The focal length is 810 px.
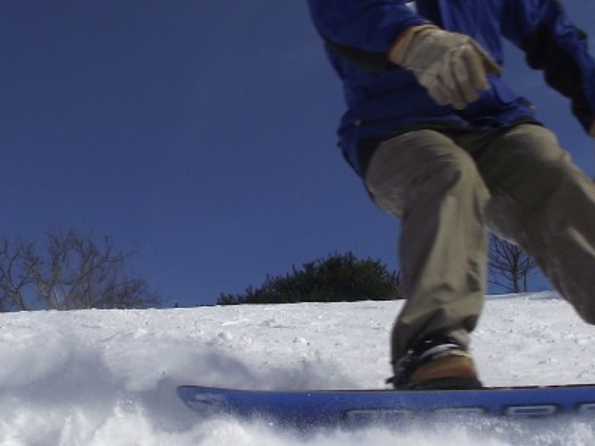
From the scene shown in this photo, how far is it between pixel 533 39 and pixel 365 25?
953 mm

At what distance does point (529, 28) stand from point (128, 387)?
190cm

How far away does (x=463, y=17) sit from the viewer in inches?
107

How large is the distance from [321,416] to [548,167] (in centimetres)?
111

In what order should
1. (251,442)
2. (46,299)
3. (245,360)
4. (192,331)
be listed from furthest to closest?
(46,299)
(192,331)
(245,360)
(251,442)

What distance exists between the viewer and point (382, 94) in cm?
255

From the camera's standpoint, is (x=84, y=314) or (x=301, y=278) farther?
(x=301, y=278)

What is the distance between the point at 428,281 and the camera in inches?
85.2

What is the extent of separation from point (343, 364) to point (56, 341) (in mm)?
1110

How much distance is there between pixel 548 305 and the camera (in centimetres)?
464

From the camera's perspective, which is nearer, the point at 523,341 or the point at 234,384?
the point at 234,384

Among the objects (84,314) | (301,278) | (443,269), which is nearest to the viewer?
(443,269)

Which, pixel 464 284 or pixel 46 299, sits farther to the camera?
pixel 46 299

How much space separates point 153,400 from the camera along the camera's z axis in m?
2.15

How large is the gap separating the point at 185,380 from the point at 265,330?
3.83ft

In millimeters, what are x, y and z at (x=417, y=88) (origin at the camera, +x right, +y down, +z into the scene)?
(358, -417, 2523)

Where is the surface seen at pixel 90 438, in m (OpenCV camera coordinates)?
(-0.42, 0.43, 1.63)

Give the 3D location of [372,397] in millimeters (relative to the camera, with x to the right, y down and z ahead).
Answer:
(155, 377, 1851)

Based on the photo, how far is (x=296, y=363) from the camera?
9.55ft

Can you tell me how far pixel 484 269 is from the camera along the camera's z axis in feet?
7.49

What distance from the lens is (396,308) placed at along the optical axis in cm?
470

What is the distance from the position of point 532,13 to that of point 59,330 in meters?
2.27

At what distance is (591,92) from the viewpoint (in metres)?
2.97
